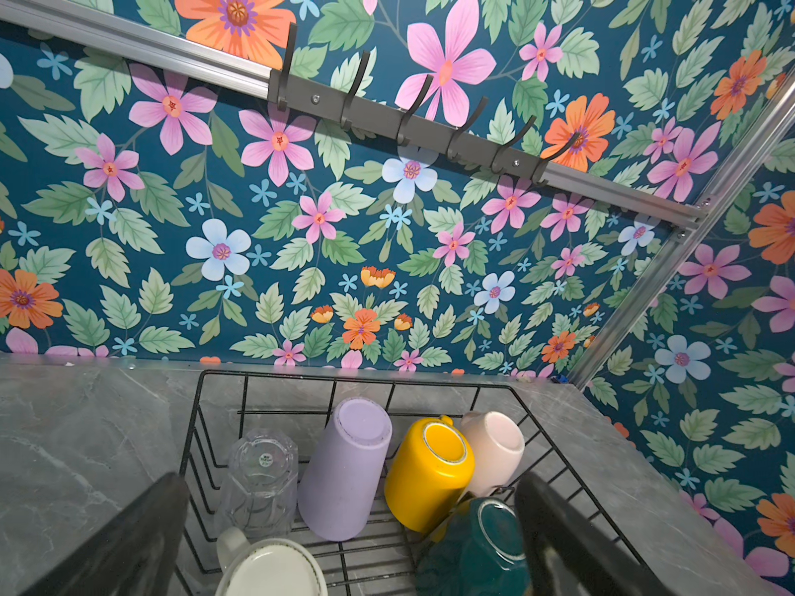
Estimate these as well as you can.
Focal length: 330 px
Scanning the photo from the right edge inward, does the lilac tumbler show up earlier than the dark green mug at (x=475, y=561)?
No.
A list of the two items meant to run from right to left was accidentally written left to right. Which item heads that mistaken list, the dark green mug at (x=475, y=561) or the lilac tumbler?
The lilac tumbler.
